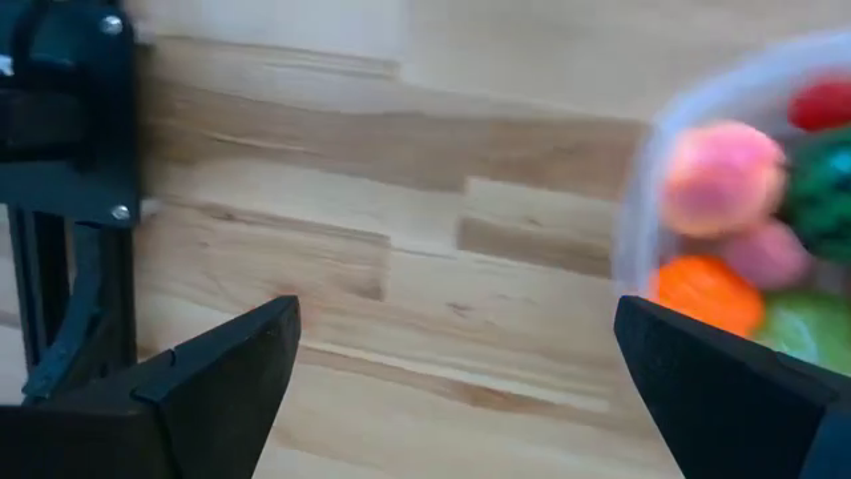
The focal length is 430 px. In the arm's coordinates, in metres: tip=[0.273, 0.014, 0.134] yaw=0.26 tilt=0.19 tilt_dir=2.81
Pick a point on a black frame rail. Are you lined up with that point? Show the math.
Black frame rail: at (67, 120)
Going straight down, the gripper lands at: (487, 216)
Error right in the image ≈ -0.229 m
Error up in the image ≈ 0.056 m
Image right, in the arm's axes = (cos(yaw), sin(yaw)) = (cos(0.26), sin(0.26)) = (0.966, 0.257)
Image up, in the arm's axes = (-sin(yaw), cos(yaw)) = (-0.257, 0.966)
Move = error right * image right + error up * image up = -0.229 * (0.966, 0.257) + 0.056 * (-0.257, 0.966) = (-0.236, -0.005) m
New position = tip + move = (0.273, 0.014) + (-0.236, -0.005) = (0.037, 0.009) m
Length of the move = sqrt((-0.236)^2 + (-0.005)^2) = 0.236 m
Lined up (within 0.02 m)? 0.236 >= 0.02, so no
